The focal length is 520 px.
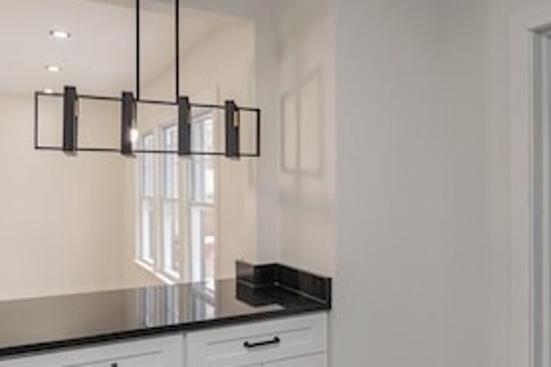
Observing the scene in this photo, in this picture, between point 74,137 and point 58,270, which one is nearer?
point 74,137

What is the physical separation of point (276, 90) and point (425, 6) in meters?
0.87

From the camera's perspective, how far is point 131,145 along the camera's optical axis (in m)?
2.21

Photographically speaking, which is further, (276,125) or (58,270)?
(58,270)

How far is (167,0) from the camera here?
258 centimetres

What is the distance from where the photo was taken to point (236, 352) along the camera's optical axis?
7.08ft

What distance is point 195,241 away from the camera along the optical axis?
4.49 metres

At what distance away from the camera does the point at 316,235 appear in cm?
247

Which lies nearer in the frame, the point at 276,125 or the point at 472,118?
the point at 472,118

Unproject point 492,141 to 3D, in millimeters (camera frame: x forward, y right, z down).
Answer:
(2284, 981, -184)

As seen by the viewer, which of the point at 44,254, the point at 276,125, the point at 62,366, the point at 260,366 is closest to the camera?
the point at 62,366

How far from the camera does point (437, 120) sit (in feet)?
8.41

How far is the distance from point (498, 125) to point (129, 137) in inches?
62.8

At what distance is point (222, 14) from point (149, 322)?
5.24 feet

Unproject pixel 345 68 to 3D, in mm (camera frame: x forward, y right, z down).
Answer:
(2355, 327, -521)

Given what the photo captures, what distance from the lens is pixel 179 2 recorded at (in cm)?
262

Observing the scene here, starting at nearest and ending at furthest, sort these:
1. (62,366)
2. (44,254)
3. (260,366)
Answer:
(62,366)
(260,366)
(44,254)

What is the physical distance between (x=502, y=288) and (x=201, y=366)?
4.37ft

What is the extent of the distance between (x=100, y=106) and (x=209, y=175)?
3.29 meters

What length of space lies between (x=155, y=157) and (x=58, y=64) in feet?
4.63

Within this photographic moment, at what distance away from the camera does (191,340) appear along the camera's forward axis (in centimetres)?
207

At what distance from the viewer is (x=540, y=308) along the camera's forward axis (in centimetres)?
209

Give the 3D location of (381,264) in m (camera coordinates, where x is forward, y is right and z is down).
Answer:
(2.43, 0.51, 0.39)
